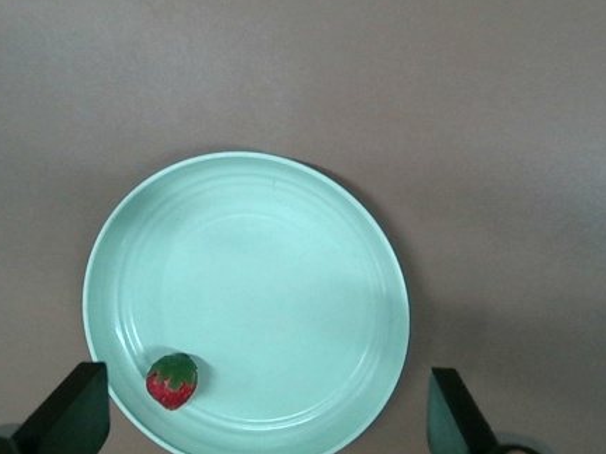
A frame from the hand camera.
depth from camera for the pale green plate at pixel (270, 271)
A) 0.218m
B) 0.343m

B)

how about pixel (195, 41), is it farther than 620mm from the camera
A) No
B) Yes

A)

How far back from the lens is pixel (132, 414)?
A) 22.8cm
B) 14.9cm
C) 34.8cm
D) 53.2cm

C)

